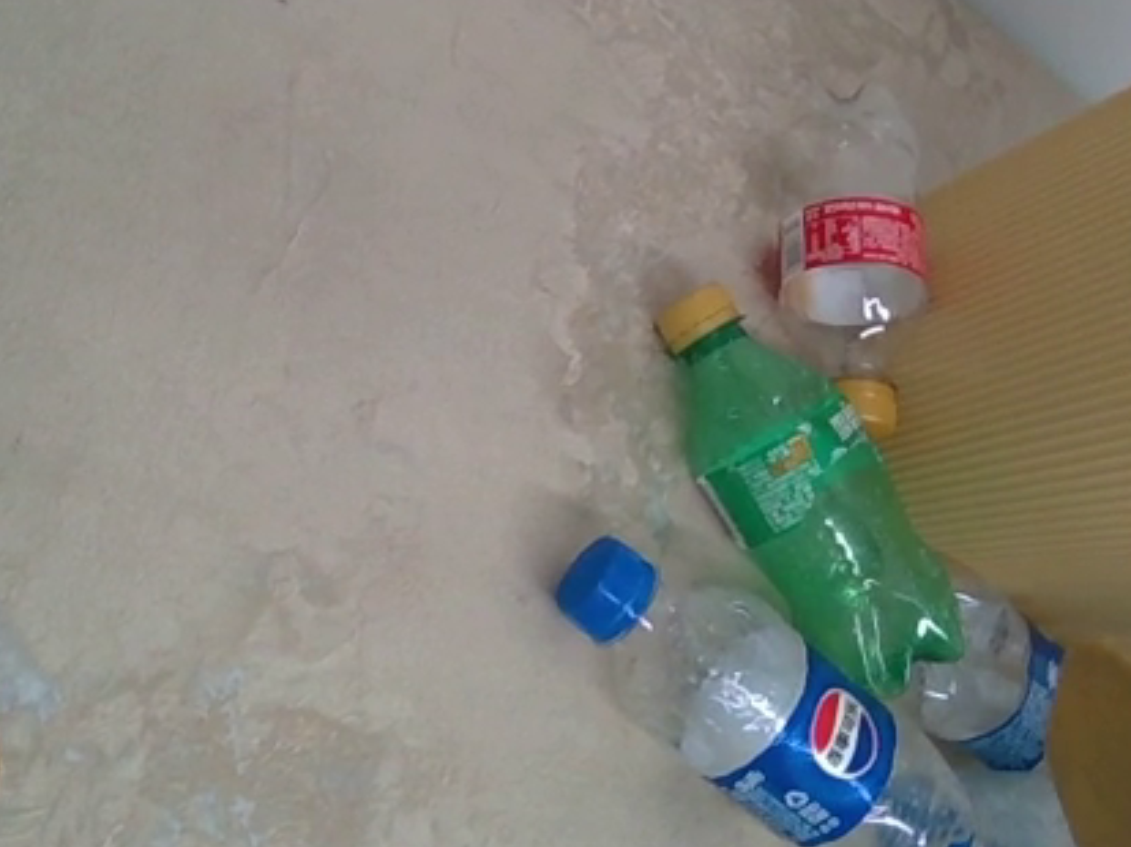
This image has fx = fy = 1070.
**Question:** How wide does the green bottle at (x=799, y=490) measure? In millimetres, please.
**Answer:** About 62 millimetres, judging by the image.

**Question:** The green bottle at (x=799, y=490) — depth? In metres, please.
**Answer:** 0.379 metres.

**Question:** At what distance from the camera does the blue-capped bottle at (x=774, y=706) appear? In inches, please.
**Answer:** It's 13.0 inches away.

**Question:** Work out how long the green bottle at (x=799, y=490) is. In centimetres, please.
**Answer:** around 15.4 centimetres

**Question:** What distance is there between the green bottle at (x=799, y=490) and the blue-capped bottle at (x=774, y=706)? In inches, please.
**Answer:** Just about 3.1 inches.

